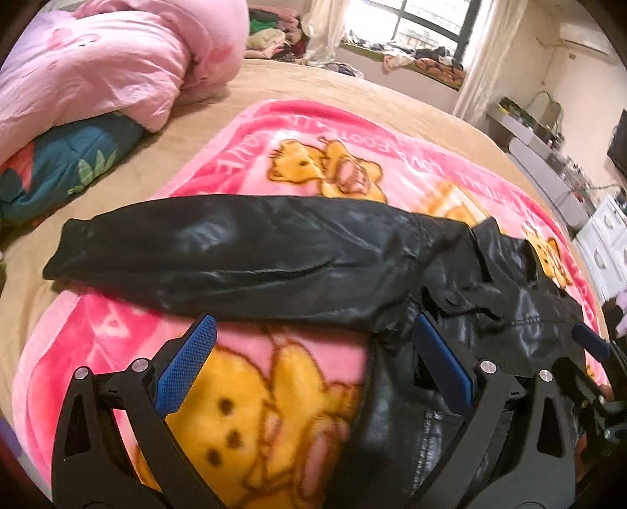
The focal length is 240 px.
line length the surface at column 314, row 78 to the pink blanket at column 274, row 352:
122.9 cm
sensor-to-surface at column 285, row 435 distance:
13.7 cm
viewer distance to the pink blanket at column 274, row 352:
17.8 cm
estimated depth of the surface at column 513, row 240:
36.0 cm
